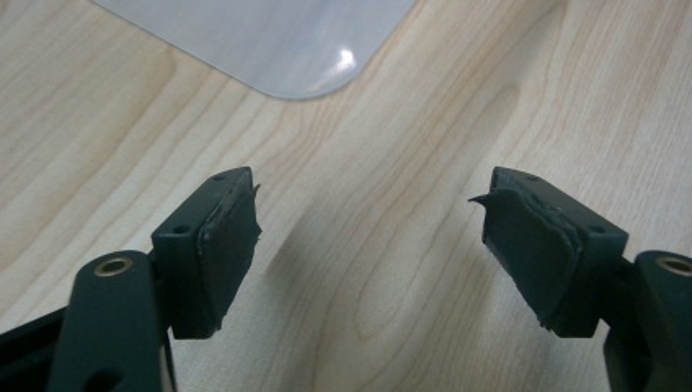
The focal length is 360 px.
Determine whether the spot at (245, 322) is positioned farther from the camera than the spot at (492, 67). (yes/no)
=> no
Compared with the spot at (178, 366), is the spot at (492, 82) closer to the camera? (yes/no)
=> no
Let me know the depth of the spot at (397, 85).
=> 13.4 centimeters
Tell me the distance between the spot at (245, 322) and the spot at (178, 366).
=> 2.3 centimeters
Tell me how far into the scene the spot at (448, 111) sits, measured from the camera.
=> 12.9 centimeters
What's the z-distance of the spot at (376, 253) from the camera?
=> 11.2 centimeters
